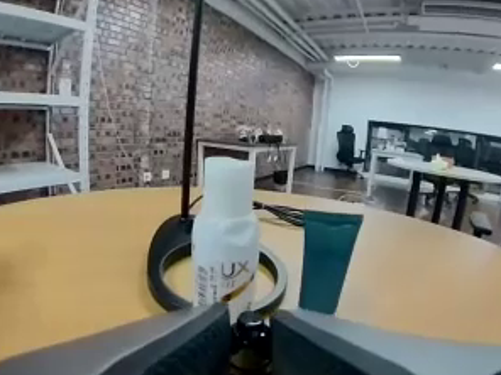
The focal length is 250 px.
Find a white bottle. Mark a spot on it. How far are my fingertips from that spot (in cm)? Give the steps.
Where the fingertips would meet: at (260, 293), depth ≈ 11.0 cm
White bottle: at (225, 225), depth ≈ 13.1 cm
Ahead = object depth - fingertip depth = 13.1 - 11.0 = 2.1 cm
Right of the fingertips ≈ -1.7 cm
Down from the fingertips ≈ -2.8 cm
Distance = √(ahead² + right² + down²) = √(2.1² + (-1.7)² + (-2.8)²) = 3.9 cm
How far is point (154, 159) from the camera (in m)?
2.50
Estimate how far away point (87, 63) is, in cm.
123.6
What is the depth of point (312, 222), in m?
0.16
